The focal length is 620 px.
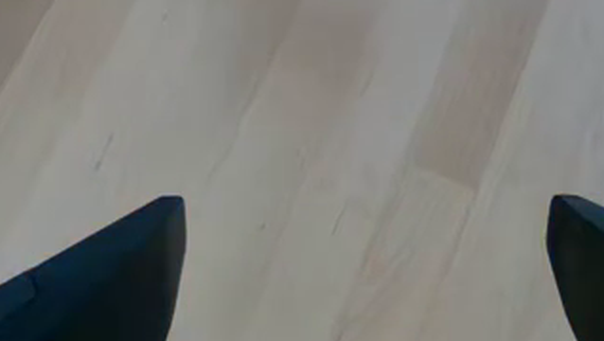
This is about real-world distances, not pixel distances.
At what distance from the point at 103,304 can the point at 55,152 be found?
305mm

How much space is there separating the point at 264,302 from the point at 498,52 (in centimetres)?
20.3

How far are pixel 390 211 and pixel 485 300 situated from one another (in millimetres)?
71

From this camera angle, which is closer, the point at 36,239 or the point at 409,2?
the point at 36,239

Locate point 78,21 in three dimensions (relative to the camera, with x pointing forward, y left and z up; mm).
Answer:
(367, 137, 91)

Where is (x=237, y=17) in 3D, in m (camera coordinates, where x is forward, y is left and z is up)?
(0.369, 0.040, 0.094)

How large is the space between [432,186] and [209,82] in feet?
0.47

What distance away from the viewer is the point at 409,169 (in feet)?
1.18

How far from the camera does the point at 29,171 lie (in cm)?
35.4

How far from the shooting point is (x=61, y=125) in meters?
0.36

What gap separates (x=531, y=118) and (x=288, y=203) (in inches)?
6.02

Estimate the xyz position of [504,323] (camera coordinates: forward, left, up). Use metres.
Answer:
(0.347, -0.112, -0.084)

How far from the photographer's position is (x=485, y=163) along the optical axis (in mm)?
360

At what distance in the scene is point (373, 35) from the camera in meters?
0.37

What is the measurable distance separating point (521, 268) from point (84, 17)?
29.7 cm

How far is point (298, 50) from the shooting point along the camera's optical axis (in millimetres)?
367

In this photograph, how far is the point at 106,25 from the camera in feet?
1.20

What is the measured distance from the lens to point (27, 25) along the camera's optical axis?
36.6cm

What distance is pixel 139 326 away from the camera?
3.47 inches
